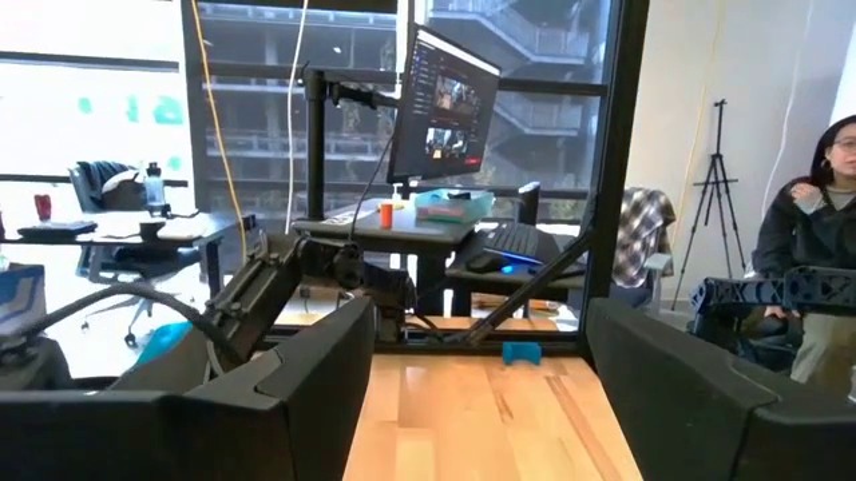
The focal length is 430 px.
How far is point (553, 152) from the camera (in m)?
3.634
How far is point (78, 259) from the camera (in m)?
2.687
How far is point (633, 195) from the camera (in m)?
2.587
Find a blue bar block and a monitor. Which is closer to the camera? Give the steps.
Blue bar block: at (524, 352), depth ≈ 75.6 cm
Monitor: at (450, 84), depth ≈ 119.1 cm
Depths: 75.6 < 119.1
Closer to the camera: blue bar block
